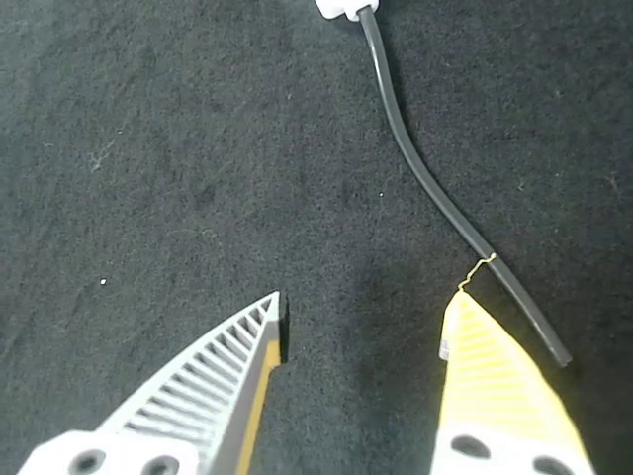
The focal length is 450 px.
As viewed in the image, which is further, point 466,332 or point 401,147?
point 401,147

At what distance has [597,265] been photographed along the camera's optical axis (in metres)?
0.132

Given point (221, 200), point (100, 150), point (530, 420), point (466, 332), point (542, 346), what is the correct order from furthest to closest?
point (100, 150) > point (221, 200) > point (542, 346) > point (466, 332) > point (530, 420)

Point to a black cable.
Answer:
(425, 182)

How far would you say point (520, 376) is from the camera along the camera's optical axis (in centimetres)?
9.1

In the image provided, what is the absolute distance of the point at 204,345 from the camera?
0.337 ft

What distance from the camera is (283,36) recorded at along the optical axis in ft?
0.596

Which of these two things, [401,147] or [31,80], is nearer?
[401,147]

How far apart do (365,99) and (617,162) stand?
0.271 ft

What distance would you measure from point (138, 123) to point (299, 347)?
0.120 metres

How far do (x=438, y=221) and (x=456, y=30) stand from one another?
0.069m

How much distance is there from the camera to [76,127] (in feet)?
0.681

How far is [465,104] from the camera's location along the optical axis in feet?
0.503

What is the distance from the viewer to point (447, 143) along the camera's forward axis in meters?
0.153

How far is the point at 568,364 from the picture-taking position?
0.129m

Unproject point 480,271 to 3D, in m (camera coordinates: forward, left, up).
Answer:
(0.142, -0.055, -0.012)

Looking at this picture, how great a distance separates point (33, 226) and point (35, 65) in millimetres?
83

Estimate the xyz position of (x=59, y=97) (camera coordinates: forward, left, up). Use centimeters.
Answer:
(21.5, 11.7, 6.4)
